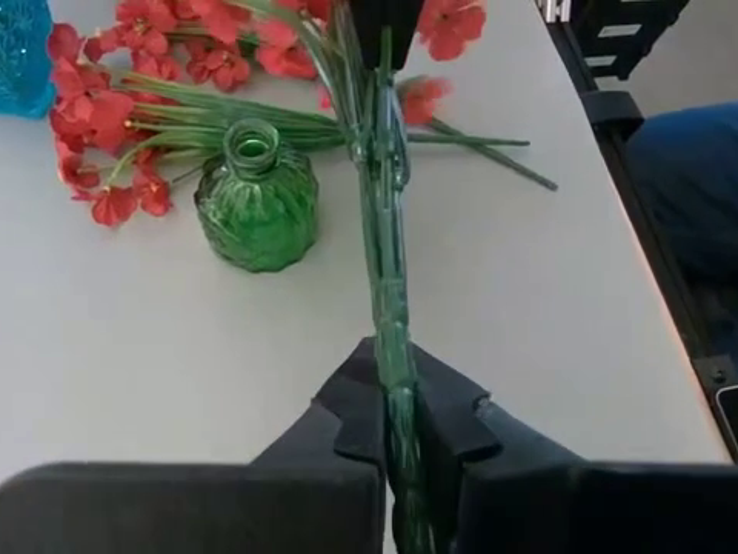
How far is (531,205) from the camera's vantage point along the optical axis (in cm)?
32.1

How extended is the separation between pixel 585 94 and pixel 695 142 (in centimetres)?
29.7

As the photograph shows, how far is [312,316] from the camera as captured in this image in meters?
0.28

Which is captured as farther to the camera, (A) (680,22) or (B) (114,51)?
(A) (680,22)

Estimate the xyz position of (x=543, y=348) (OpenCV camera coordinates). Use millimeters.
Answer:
(98, 41, 286)

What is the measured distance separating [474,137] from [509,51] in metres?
0.09

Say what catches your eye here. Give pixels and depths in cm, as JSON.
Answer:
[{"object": "empty green vase", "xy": [252, 200], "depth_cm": 24.1}]

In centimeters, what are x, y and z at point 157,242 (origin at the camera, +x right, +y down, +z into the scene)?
(-12.4, -2.0, 28.3)

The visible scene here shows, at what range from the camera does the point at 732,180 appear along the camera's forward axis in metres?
0.56

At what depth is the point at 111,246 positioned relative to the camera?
278mm

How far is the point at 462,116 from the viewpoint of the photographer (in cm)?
34.1

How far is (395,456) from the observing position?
86mm

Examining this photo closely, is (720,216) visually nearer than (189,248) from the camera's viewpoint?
No

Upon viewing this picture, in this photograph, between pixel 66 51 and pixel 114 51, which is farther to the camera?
pixel 114 51

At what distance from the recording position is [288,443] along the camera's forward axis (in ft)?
0.20

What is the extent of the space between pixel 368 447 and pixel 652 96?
163.6 cm

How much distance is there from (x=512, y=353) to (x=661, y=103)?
142.3 centimetres

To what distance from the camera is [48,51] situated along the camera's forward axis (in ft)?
0.85
